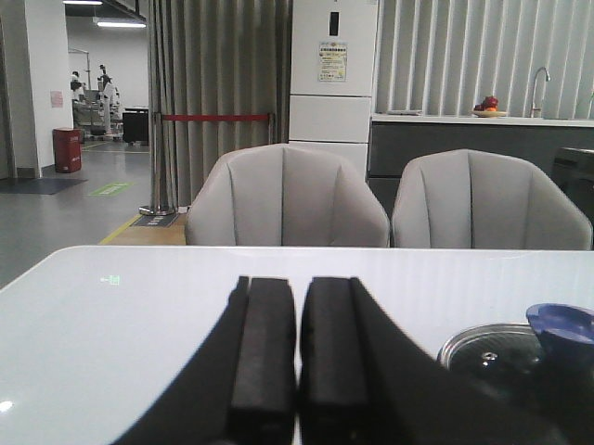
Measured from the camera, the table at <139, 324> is 57.2 centimetres away.
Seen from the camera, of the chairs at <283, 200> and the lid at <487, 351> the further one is the chairs.
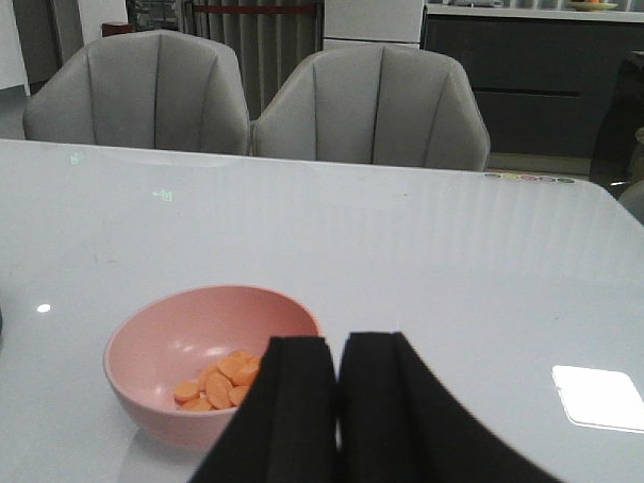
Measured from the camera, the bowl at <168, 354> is 38.3 centimetres away.
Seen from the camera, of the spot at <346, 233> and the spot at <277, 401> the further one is the spot at <346, 233>.
